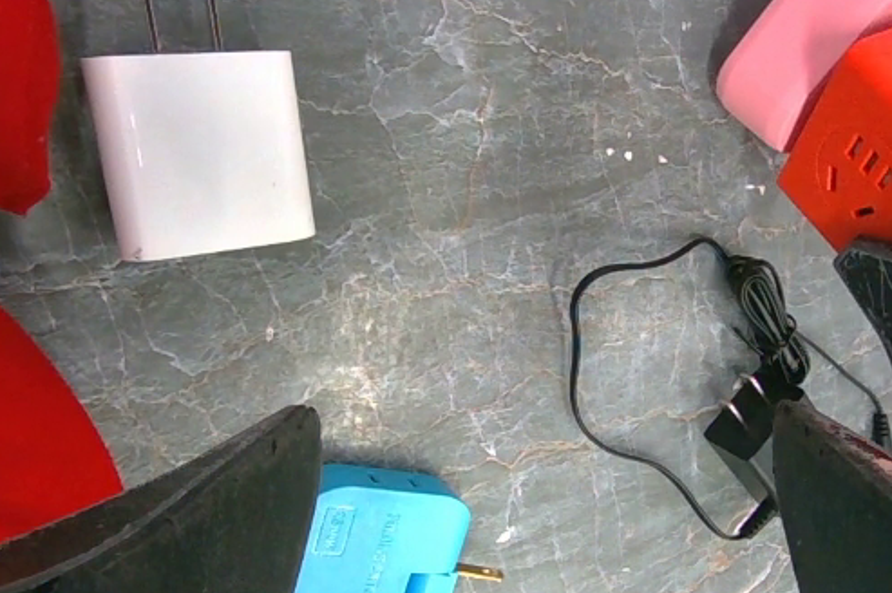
### Hey, if I nudge the gripper 9 centimeters forward, are the fingertips going to end up past the white charger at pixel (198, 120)?
(A) Yes
(B) No
A

### To reach the white charger in this image, which way should the blue adapter go vertically?
(A) up
(B) down
A

### Horizontally in the image, which side of the blue adapter is the gripper on?
(A) left
(B) right
B

### In the wrist camera image, does the blue adapter need to be moved right or left to be at the white charger?
(A) left
(B) right
A

